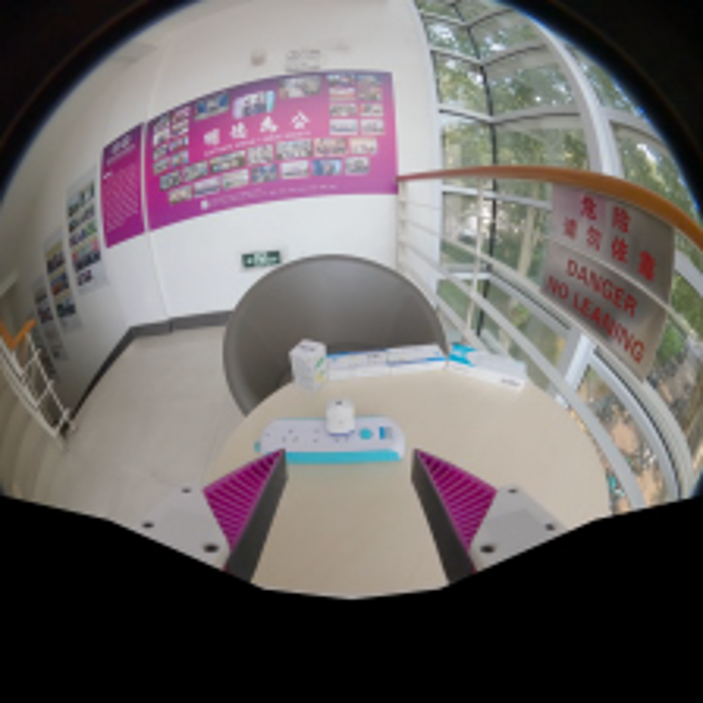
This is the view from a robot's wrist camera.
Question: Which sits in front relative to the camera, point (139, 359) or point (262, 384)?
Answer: Point (262, 384)

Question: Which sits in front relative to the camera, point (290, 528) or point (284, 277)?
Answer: Point (290, 528)

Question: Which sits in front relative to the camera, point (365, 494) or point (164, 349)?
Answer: Point (365, 494)

